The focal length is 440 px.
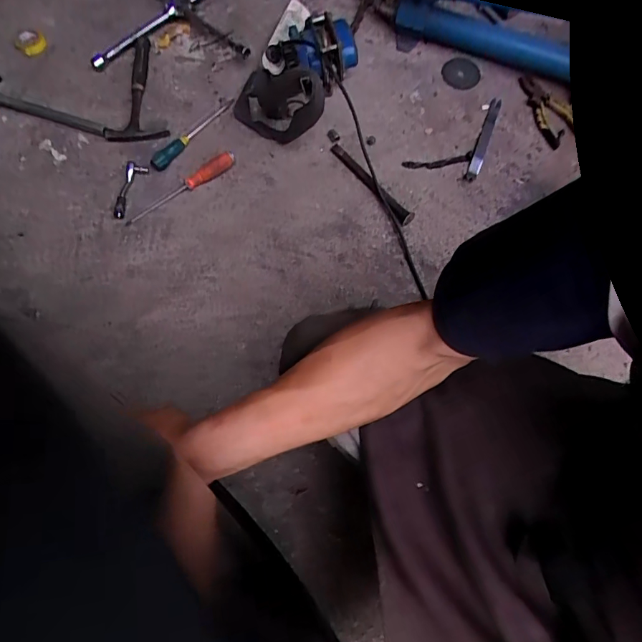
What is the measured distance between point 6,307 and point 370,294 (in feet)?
2.24

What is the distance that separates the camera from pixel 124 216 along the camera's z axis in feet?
2.99

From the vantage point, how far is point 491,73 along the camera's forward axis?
0.99 meters

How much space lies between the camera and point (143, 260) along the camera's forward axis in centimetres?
90.1

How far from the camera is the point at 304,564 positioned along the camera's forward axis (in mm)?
738

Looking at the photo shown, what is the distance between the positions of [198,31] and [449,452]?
102.1 centimetres

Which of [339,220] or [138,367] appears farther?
[339,220]

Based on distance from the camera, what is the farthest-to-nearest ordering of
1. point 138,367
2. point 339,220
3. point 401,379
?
point 339,220 > point 138,367 > point 401,379

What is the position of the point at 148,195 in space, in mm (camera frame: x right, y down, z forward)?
(-356, -258, 916)

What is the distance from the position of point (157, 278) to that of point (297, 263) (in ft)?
0.92

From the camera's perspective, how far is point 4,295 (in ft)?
2.72

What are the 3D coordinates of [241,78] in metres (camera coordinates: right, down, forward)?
(-0.177, -0.543, 0.992)

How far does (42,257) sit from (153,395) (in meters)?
0.37

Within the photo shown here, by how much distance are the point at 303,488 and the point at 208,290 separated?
0.41 m

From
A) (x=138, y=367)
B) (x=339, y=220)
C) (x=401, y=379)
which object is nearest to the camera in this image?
(x=401, y=379)

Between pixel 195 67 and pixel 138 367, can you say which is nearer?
pixel 138 367

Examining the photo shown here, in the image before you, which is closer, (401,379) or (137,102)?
(401,379)

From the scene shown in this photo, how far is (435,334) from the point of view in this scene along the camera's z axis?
0.37 m

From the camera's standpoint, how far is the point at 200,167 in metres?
0.93

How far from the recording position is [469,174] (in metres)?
0.93

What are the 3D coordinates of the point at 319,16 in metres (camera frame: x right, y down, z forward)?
(-0.004, -0.653, 0.949)

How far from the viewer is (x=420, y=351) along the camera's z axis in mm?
378

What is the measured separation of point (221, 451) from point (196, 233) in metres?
0.60
